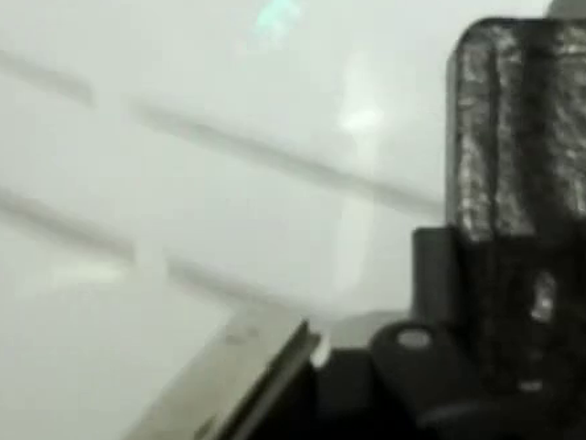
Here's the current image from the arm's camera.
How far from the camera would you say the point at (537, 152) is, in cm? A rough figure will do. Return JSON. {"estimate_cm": 16}
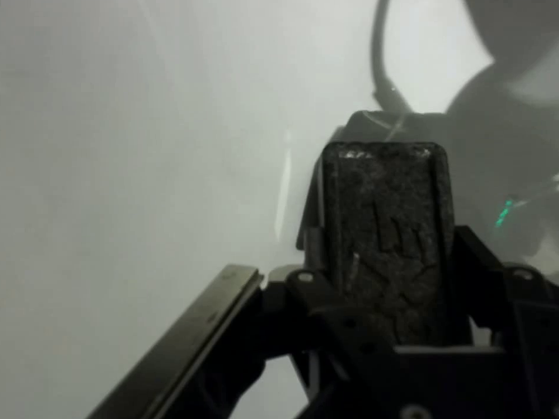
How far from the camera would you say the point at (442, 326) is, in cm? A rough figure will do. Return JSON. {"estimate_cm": 14}
